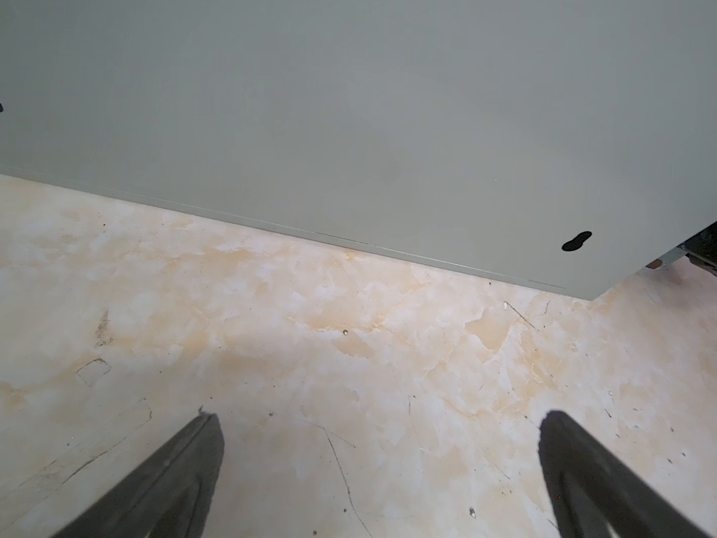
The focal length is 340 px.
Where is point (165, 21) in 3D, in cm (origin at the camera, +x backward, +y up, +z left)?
(-14.8, 10.4, 8.6)

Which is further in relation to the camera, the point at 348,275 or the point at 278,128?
the point at 348,275

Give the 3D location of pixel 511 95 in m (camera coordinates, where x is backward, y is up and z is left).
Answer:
(-0.160, 0.082, -0.077)

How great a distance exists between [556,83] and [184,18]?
0.572ft

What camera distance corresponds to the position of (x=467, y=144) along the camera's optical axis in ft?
0.608

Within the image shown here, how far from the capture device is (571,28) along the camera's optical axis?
0.133m

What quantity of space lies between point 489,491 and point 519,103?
0.213m

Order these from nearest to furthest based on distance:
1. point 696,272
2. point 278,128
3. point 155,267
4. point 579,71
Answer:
point 579,71, point 278,128, point 155,267, point 696,272

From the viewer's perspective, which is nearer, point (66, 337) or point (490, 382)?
point (66, 337)

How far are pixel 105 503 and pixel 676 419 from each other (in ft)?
1.228

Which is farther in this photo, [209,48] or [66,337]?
[66,337]

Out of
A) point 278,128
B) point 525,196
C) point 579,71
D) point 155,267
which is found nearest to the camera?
point 579,71

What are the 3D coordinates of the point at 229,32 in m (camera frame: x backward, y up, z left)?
(-0.149, 0.101, 0.058)

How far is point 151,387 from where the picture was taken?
0.661 ft

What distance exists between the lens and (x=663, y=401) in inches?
10.87

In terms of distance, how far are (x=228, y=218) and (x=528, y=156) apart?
0.687 feet

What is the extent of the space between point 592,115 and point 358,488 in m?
0.228

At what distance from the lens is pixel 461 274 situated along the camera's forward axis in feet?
0.958

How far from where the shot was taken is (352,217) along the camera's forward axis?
0.244m

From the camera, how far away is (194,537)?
0.092 m

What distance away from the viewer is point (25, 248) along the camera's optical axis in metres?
0.221

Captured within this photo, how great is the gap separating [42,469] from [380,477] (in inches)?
6.55

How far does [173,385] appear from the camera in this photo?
205 mm
